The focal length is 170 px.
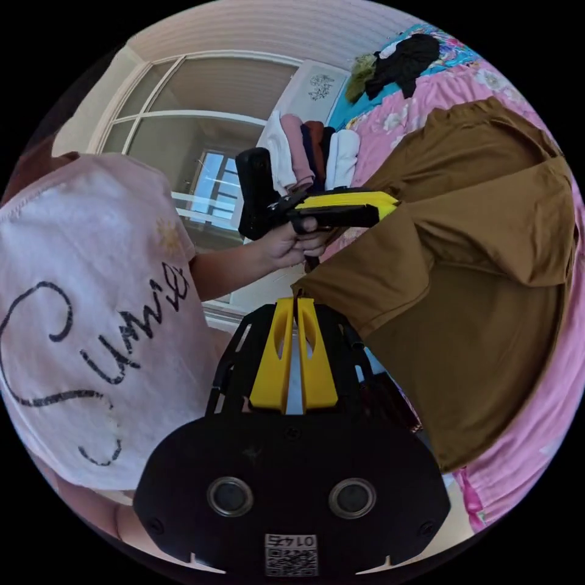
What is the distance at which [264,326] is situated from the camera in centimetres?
9.3

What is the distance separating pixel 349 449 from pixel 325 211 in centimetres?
17.3

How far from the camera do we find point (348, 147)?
43.6 centimetres

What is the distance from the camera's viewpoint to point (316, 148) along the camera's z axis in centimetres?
43.9

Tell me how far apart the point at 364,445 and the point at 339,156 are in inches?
27.20

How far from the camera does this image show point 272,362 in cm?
7.4

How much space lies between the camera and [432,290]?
19.2cm

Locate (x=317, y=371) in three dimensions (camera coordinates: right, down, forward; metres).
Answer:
(0.012, 0.031, 0.070)

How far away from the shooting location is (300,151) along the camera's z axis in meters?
0.435

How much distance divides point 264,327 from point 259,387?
1.39 inches

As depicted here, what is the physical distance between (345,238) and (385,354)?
33.5 centimetres

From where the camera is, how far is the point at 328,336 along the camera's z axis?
0.087 m

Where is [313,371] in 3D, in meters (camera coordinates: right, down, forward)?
(0.010, 0.031, 0.070)

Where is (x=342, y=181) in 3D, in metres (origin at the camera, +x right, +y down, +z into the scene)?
(0.177, -0.396, 0.488)

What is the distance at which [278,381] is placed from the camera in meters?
0.066

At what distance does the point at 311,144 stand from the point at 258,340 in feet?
2.083

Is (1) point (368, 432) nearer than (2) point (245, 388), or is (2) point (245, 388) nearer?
(1) point (368, 432)

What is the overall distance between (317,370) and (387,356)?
261 mm

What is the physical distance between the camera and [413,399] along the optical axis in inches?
8.04
